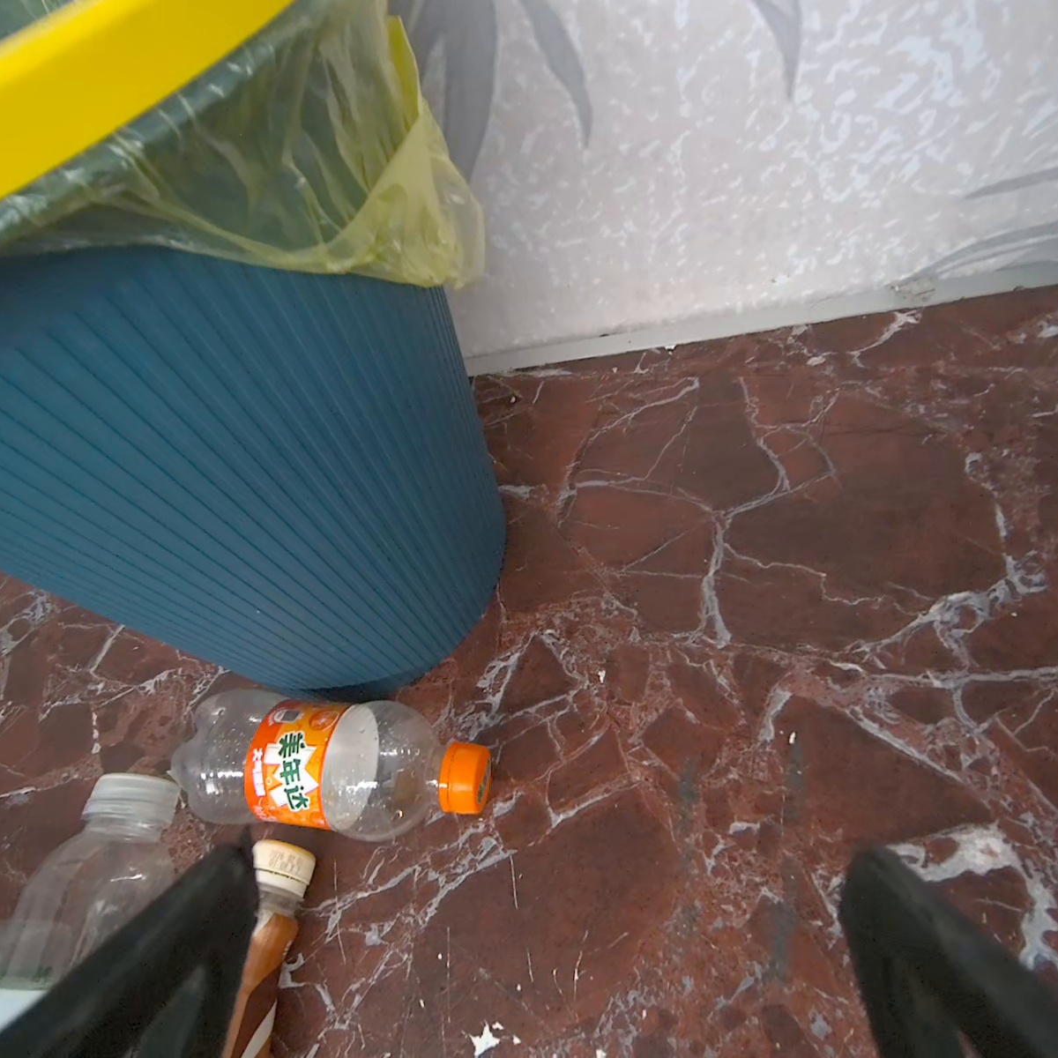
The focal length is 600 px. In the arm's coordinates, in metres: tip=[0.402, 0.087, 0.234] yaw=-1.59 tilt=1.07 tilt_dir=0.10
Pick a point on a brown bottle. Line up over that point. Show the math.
Brown bottle: pixel (284, 865)
Going straight down, the gripper lands at: (635, 928)
Error right in the picture ≈ -0.167 m
Error up in the picture ≈ 0.025 m
Picture right, in the arm's axes = (cos(yaw), sin(yaw)) = (cos(-1.59), sin(-1.59)) = (-0.019, -1.000)
Picture up, in the arm's axes = (-sin(yaw), cos(yaw)) = (1.000, -0.019)
Move = error right · picture right + error up · picture up = -0.167 · (-0.019, -1.000) + 0.025 · (1.000, -0.019) = (0.028, 0.167) m
New position = tip + move = (0.402, 0.087) + (0.028, 0.167) = (0.430, 0.254) m
Length of the move = √(0.028² + 0.167²) = 0.169 m
Already lined up (within 0.02 m)? 0.169 ≥ 0.02, so no
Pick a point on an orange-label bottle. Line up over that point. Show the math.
Orange-label bottle: pixel (284, 762)
Going straight down, the gripper lands at: (635, 928)
Error right in the picture ≈ -0.156 m
Error up in the picture ≈ 0.063 m
Picture right, in the arm's axes = (cos(yaw), sin(yaw)) = (cos(-1.59), sin(-1.59)) = (-0.019, -1.000)
Picture up, in the arm's axes = (-sin(yaw), cos(yaw)) = (1.000, -0.019)
Move = error right · picture right + error up · picture up = -0.156 · (-0.019, -1.000) + 0.063 · (1.000, -0.019) = (0.066, 0.155) m
New position = tip + move = (0.402, 0.087) + (0.066, 0.155) = (0.468, 0.242) m
Length of the move = √(0.066² + 0.155²) = 0.168 m
Already lined up (within 0.02 m)? 0.168 ≥ 0.02, so no
